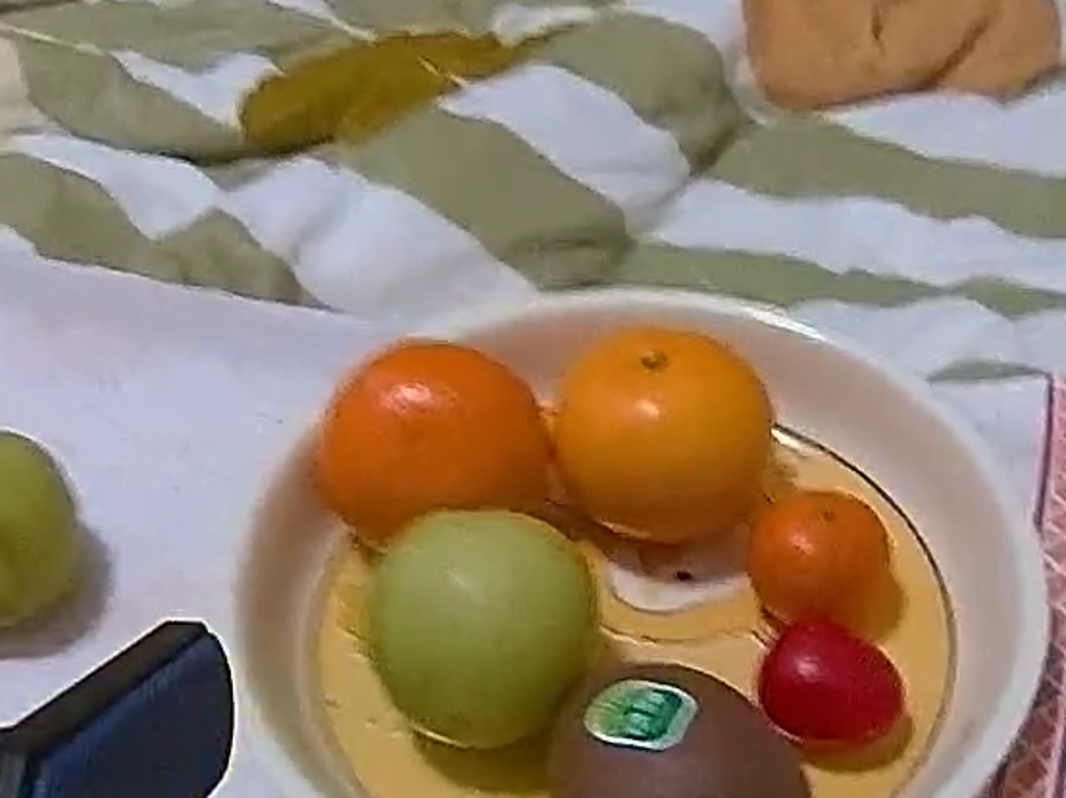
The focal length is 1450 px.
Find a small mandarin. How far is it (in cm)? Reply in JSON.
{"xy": [818, 556], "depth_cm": 34.5}
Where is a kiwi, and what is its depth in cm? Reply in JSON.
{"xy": [684, 787], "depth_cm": 28.0}
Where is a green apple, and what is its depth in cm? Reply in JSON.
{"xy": [482, 629], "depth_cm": 30.8}
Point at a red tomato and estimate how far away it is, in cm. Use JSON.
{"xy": [832, 681], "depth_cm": 32.1}
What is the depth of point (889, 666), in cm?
32.5
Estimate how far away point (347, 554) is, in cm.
37.4
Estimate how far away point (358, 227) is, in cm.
73.2
